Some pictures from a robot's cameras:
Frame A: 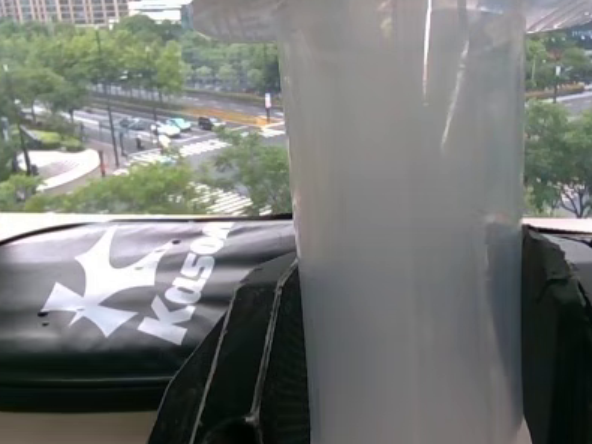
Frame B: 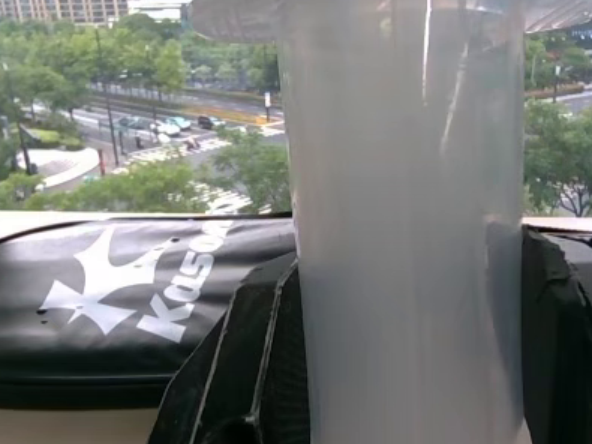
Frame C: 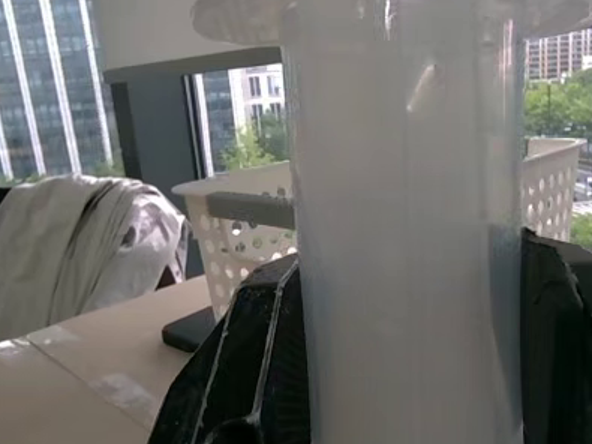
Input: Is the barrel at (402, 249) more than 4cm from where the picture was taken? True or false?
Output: True
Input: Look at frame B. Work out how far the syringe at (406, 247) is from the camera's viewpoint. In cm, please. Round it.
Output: About 8cm
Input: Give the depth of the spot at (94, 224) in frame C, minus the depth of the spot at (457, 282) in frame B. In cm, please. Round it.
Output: 83cm
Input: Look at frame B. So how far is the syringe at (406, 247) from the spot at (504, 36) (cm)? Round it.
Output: About 3cm
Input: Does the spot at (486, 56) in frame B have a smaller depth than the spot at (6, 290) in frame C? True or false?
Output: True
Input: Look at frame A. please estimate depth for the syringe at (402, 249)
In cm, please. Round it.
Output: About 8cm
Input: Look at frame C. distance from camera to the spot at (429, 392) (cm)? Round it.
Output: About 8cm
